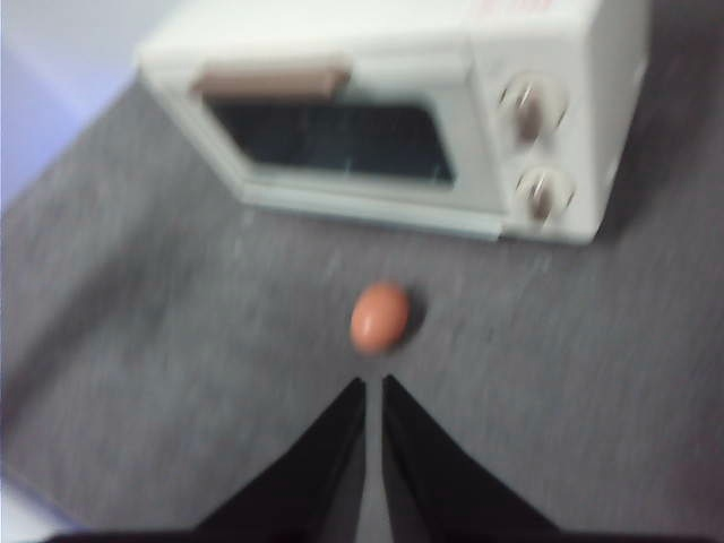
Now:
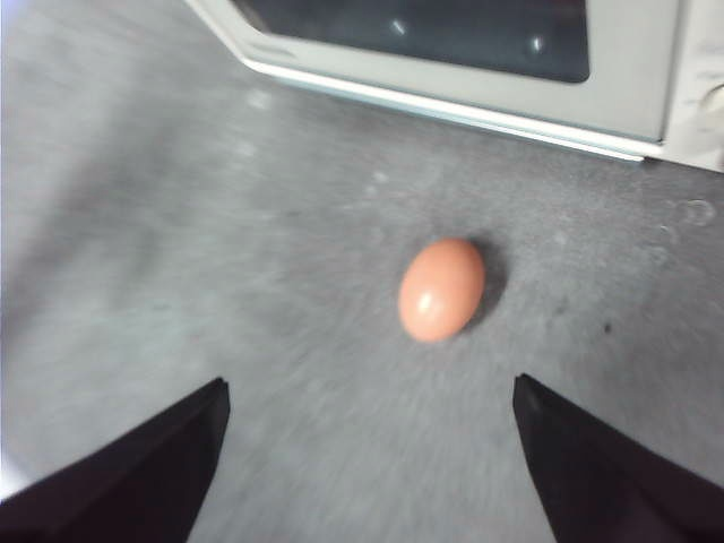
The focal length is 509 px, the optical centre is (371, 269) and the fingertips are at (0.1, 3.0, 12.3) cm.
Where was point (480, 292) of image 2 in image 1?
[406, 320]
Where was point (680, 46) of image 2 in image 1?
[494, 156]
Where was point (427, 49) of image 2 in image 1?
[366, 174]
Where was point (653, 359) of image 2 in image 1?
[518, 350]
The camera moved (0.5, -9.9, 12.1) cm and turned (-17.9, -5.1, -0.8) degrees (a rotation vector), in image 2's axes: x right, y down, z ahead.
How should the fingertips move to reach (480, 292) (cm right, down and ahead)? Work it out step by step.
Same point in image 1: (406, 320)
Lens distortion: small
Corrected for the turn = (406, 320) rotated by (17.9, 5.1, 0.8) degrees = (454, 160)
Shift in y = 160 - 292 = -132 px
Pixels from centre = 160 - 269 = -109 px
Depth = (focal length * move down - pixels from centre * move ahead) / shift = (509 * (-9.9) - (-109) * 12.1) / (-132) = (-5039.1 - (-1318.9)) / (-132) = -3720.2 / (-132) = 28.2 cm
Right of the camera = (x - centre x) * depth / focal length = (480 - 371) * 28.2 / 509 = 6.0 cm
Down from the camera = (y - centre y) * depth / focal length = (292 - 269) * 28.2 / 509 = 1.3 cm
From the fingertips = (right, down, depth) - fingertips = (6.0, 1.3, 28.2) - (0.1, 3.0, 12.3) = (5.9, -1.7, 15.9) cm
Would closing now pinch that exact spot? no
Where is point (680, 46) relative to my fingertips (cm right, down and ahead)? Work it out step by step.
Same point in image 1: (494, 156)
Lens distortion: small
Corrected for the turn = (494, 156) rotated by (17.9, 5.1, 0.8) degrees = (567, -34)
Shift in x = 567 - 680 = -113 px
Pixels from centre = 567 - 371 = 196 px
Depth = (focal length * move right - pixels from centre * move ahead) / shift = (509 * 0.5 - 196 * 12.1) / (-113) = (254.5 - 2371.6) / (-113) = -2117.1 / (-113) = 18.7 cm
Right of the camera = (x - centre x) * depth / focal length = (680 - 371) * 18.7 / 509 = 11.4 cm
Down from the camera = (y - centre y) * depth / focal length = (46 - 269) * 18.7 / 509 = -8.2 cm
From the fingertips = (right, down, depth) - fingertips = (11.4, -8.2, 18.7) - (0.1, 3.0, 12.3) = (11.3, -11.2, 6.4) cm
Would closing now pinch that exact spot? no
